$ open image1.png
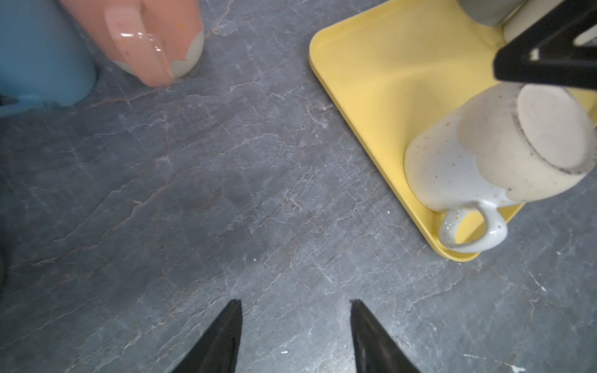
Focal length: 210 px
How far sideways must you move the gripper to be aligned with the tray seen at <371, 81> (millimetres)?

right by 90 mm

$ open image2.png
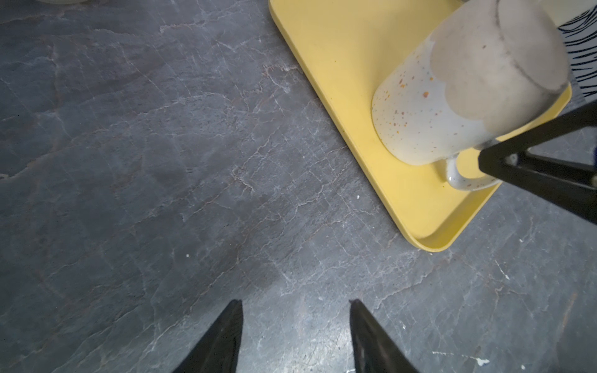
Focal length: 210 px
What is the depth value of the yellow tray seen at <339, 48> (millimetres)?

201 mm

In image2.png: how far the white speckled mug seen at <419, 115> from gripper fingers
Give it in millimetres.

153 mm

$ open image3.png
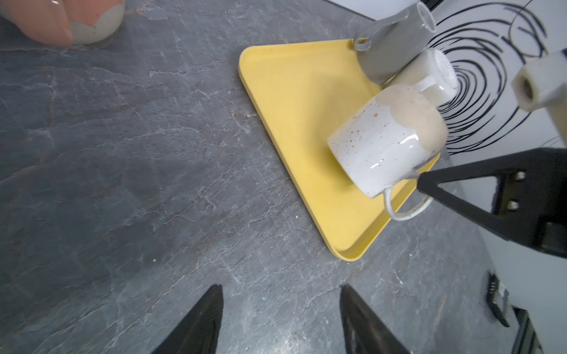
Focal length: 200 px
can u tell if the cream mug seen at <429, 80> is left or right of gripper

right

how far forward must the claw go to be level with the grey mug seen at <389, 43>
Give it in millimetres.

328 mm

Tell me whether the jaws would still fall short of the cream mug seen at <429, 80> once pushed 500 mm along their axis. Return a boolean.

false

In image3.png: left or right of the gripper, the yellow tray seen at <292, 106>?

right

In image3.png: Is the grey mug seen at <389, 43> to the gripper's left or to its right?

right

